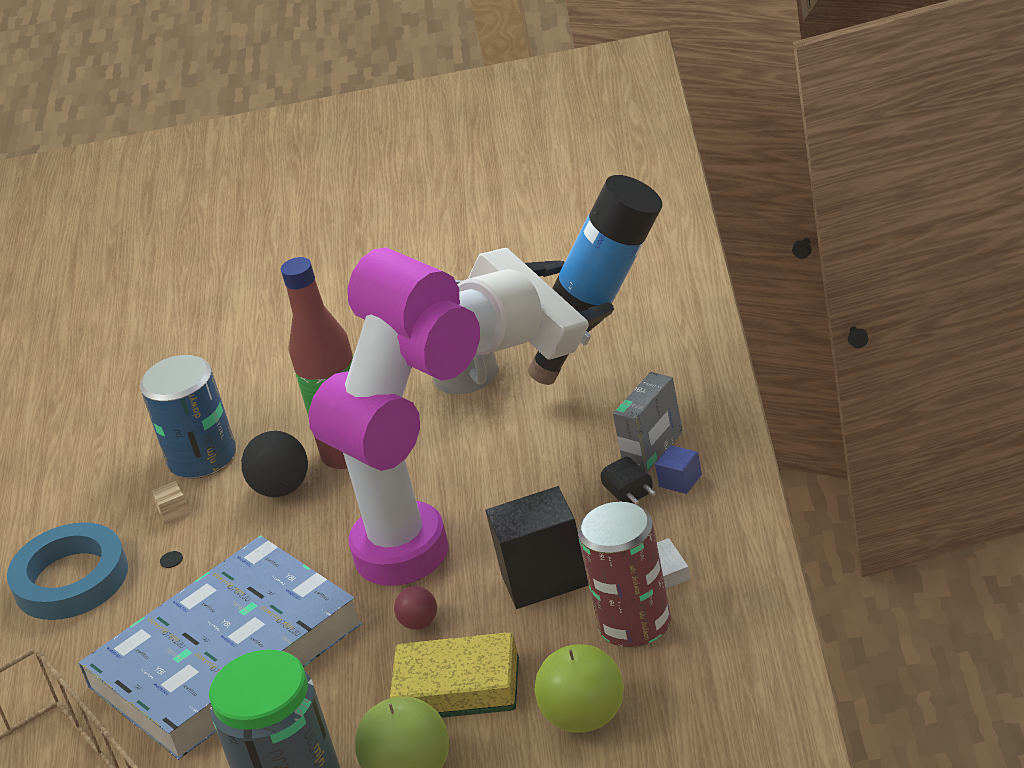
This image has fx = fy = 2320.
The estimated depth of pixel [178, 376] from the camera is two hundred thirty-four centimetres.
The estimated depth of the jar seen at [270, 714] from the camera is one hundred eighty-seven centimetres.
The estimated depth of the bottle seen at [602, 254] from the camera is two hundred twenty-four centimetres.
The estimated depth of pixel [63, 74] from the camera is five hundred nine centimetres.
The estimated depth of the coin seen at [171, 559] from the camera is two hundred twenty-eight centimetres.
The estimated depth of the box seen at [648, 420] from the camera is two hundred twenty-four centimetres.
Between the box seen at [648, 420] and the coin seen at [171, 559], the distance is forty-nine centimetres.
